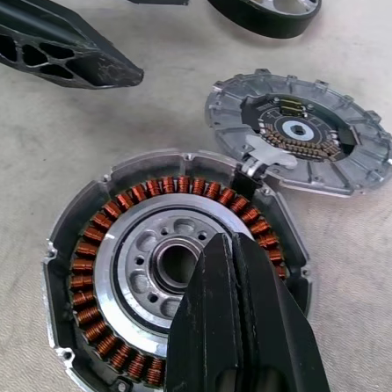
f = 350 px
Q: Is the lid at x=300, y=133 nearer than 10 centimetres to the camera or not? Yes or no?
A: No
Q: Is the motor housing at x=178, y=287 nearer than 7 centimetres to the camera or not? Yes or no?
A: No
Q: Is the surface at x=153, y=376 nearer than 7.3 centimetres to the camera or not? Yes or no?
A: No
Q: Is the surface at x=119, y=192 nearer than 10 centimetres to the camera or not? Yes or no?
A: No
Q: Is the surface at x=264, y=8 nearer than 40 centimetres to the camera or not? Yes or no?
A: Yes
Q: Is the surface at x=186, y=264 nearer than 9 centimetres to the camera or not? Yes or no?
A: No
